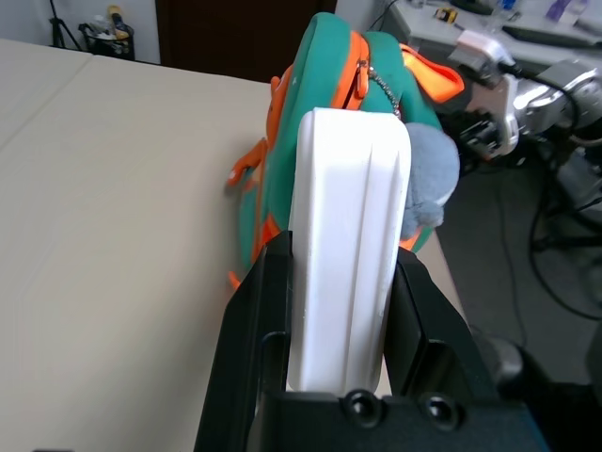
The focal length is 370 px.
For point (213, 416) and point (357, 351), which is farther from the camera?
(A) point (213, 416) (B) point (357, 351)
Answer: (B)
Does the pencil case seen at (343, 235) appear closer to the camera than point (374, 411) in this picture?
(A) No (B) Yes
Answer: (A)
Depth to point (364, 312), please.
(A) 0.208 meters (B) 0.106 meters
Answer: (B)
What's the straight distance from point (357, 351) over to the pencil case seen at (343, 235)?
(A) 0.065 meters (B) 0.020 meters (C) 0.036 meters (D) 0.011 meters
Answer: (C)
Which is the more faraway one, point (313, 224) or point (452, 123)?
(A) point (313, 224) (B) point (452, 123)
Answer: (B)
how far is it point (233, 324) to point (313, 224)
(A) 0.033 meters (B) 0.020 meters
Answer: (A)
